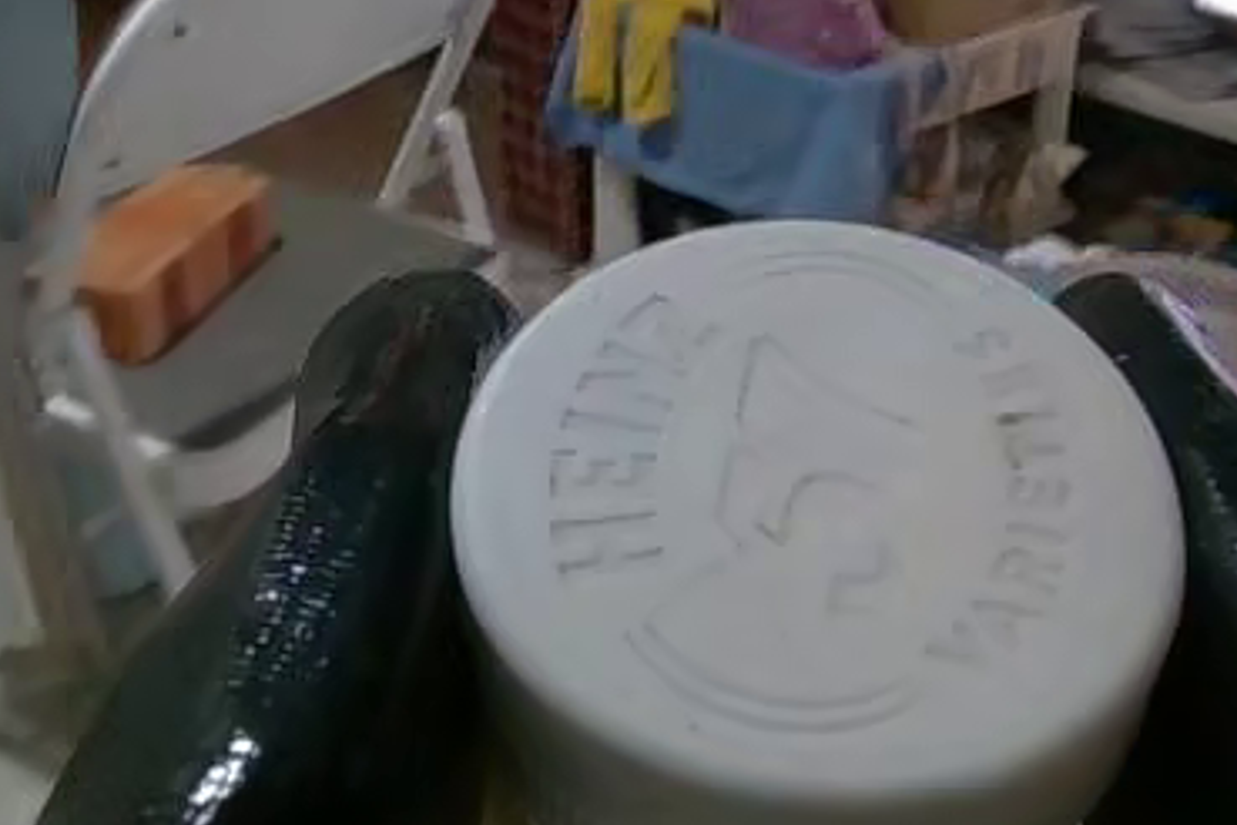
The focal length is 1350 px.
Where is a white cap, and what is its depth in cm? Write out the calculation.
Location: (816, 514)
Opposite edges: (491, 674), (1173, 499)
Apparent size = sqrt((1173 - 491)^2 + (674 - 499)^2) = 704 px
Physical size: about 3.5 cm
Depth = focal length * physical size / apparent size = 1350 * 3.5 / 704 = 6.7 cm
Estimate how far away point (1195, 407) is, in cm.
7.4
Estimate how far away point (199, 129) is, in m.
0.82
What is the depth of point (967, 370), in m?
0.07
